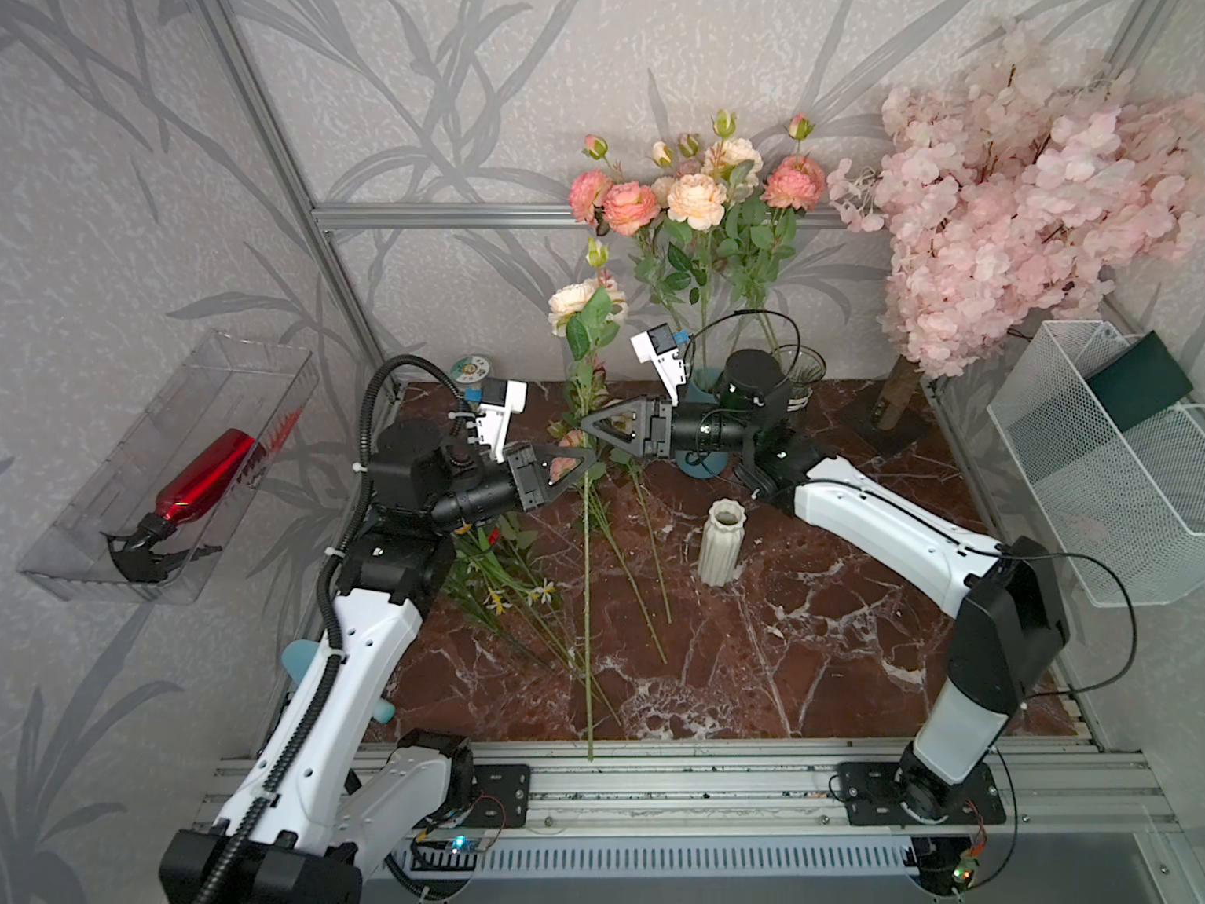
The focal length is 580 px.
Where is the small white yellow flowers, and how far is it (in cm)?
(492, 602), 85.3 cm
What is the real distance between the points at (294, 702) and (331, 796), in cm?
7.2
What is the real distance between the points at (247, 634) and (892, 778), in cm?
91.3
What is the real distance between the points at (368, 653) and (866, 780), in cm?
65.1
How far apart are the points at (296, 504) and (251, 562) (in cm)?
11.7
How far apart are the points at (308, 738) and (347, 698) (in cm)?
3.4
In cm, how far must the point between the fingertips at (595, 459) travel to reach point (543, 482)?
6.6
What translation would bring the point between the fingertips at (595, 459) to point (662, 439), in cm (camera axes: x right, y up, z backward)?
7.5, 2.2, 2.8
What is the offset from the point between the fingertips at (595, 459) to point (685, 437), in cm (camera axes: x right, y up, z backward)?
10.1, 2.5, 0.5
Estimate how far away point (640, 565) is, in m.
0.966
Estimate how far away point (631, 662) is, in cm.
86.4
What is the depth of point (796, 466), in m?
0.598
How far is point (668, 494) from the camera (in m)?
1.055
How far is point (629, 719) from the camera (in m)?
0.815
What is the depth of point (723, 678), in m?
0.851
